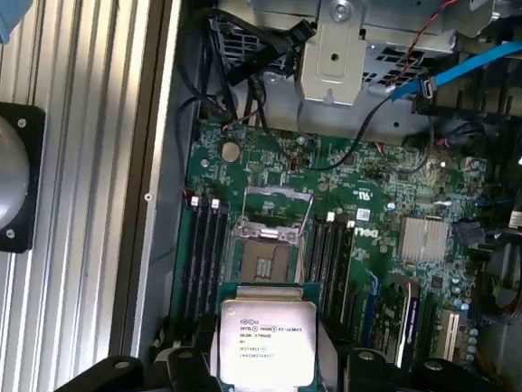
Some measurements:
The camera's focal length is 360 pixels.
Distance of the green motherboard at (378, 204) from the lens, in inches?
about 14.5 inches

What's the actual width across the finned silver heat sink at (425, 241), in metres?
about 0.048 metres

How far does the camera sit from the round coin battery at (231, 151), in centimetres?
about 36.3 centimetres

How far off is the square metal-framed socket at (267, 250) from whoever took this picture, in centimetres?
about 36.6 centimetres

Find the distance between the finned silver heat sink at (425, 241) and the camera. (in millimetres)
about 358 millimetres

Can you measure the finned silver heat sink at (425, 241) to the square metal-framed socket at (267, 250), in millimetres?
about 160 millimetres

